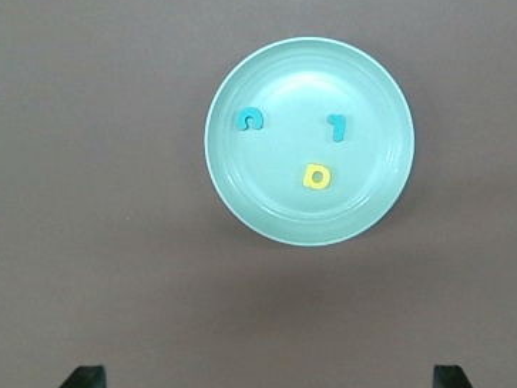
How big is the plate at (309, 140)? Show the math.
Physical size: about 19.7 cm
Edge pixels: (309, 37), (309, 246)
Size in the image = 246 - 37 = 209 px
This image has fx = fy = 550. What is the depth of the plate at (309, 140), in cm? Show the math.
Distance from the camera = focal length * physical size / size in the image = 550 * 19.7 / 209 = 51.8 cm
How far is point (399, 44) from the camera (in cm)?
53.1
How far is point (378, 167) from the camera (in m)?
0.54
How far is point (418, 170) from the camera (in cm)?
54.8
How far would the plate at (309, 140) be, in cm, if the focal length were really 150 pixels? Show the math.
Distance from the camera = focal length * physical size / size in the image = 150 * 19.7 / 209 = 14.1 cm
